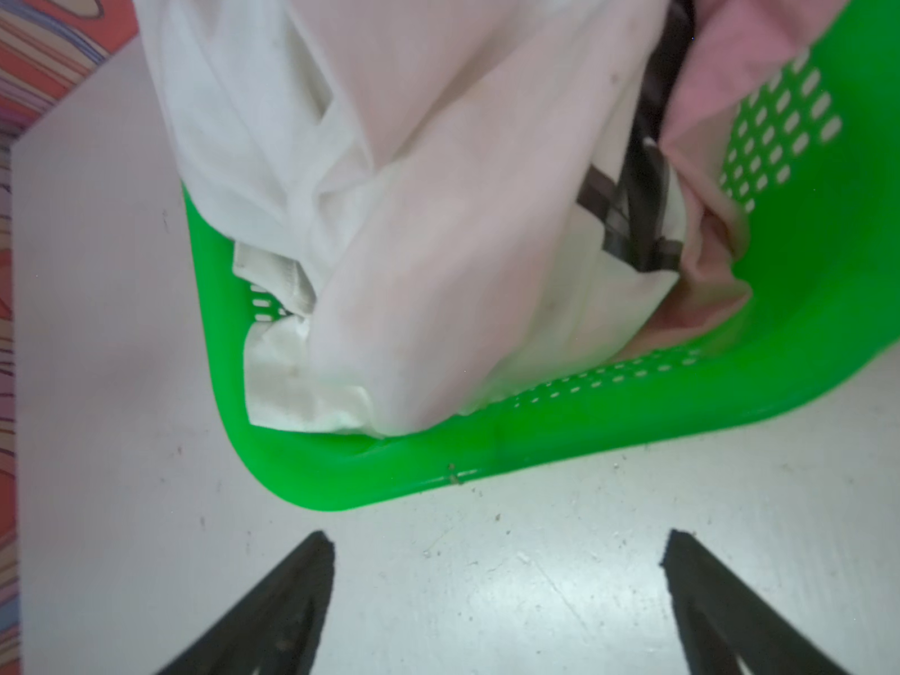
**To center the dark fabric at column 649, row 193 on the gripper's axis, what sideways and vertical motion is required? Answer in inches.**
right: 2.3, up: 2.7

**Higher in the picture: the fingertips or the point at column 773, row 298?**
The point at column 773, row 298

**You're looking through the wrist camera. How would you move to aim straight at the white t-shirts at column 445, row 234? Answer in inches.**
left: 0.4, up: 2.6

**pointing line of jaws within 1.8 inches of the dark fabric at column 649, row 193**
No

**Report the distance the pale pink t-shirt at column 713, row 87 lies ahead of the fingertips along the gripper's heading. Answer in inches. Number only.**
3.1

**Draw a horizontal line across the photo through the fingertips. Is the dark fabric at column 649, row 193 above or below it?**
Above

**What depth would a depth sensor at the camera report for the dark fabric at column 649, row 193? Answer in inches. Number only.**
5.4

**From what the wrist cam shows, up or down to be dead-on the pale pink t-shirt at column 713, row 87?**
up

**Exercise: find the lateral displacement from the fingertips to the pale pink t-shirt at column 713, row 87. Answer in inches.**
right: 2.8

